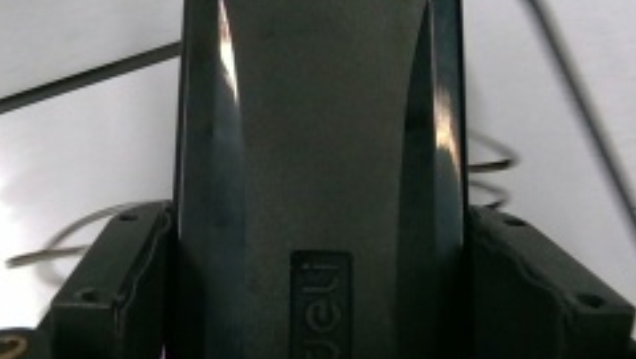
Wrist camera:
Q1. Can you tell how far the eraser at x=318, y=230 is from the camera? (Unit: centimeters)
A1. About 8.3 cm

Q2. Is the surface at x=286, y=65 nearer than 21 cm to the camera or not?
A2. Yep

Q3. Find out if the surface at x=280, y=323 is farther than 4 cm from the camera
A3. Yep

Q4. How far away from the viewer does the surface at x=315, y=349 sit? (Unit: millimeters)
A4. About 80 mm

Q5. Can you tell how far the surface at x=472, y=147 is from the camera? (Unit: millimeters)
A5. About 135 mm

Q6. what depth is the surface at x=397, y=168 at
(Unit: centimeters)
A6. About 8.7 cm

